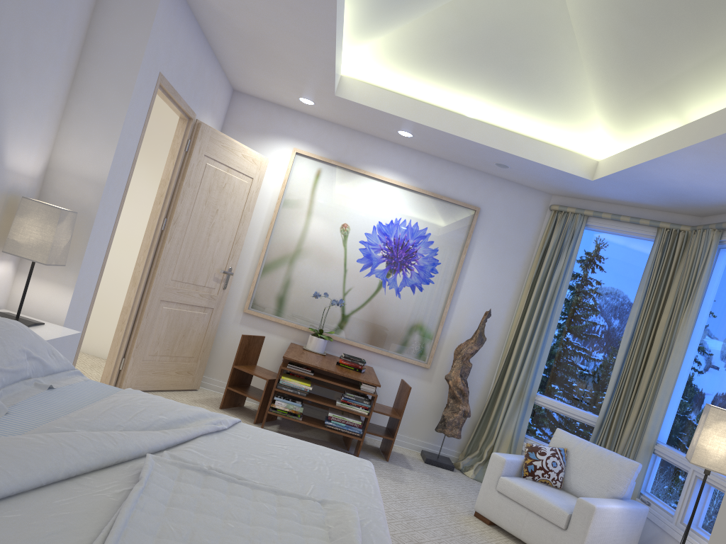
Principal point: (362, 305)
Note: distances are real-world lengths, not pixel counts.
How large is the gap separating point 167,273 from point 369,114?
6.26 feet

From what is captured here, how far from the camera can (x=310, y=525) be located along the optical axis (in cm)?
184

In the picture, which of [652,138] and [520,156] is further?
[520,156]

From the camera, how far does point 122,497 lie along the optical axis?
1665 mm

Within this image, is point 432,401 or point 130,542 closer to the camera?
point 130,542

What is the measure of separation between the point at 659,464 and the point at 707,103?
238 centimetres

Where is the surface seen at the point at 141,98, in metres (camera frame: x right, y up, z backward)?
(-1.18, 1.11, -3.35)

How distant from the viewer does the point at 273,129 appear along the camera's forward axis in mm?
5323

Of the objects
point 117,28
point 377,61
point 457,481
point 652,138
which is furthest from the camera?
point 457,481

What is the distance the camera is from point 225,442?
241cm

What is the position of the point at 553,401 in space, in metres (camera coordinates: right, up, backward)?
(1.57, -0.79, -5.17)

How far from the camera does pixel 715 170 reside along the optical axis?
3.63 meters

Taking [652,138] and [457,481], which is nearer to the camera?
[652,138]

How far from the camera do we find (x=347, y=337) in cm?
543

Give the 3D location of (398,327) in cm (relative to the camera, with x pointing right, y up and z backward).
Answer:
(30, -19, -545)

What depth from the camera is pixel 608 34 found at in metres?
3.69

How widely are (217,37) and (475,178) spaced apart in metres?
2.44

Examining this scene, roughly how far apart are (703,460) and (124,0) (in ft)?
12.4

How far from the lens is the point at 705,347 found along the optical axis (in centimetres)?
431

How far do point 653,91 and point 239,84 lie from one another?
3058 mm

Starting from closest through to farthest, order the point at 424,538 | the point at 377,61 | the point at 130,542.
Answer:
the point at 130,542, the point at 424,538, the point at 377,61

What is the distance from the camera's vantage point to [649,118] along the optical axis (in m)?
3.96

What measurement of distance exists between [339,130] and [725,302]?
3231 mm
